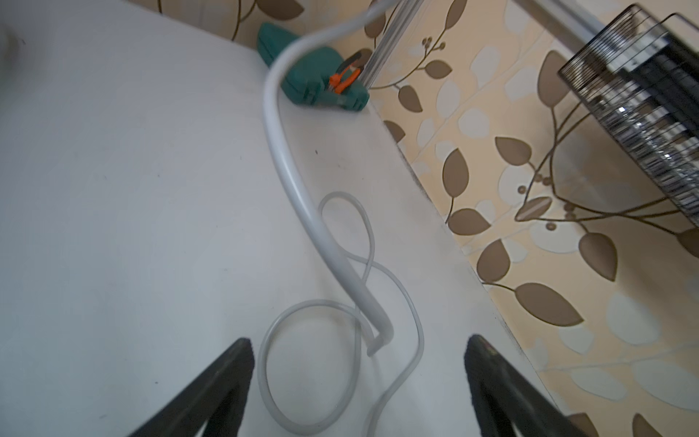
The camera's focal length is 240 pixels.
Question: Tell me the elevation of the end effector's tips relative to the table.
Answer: ~0.195 m

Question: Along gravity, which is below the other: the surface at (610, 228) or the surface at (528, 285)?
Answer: The surface at (528, 285)

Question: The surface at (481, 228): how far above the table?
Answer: ~0.061 m

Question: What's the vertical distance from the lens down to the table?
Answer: ~0.283 m

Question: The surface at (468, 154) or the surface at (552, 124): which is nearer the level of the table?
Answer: The surface at (468, 154)

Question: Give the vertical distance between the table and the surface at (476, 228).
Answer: ~0.050 m

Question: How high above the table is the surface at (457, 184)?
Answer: ~0.072 m

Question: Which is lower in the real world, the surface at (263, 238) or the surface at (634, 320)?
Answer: The surface at (263, 238)

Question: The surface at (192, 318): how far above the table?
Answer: ~0.000 m

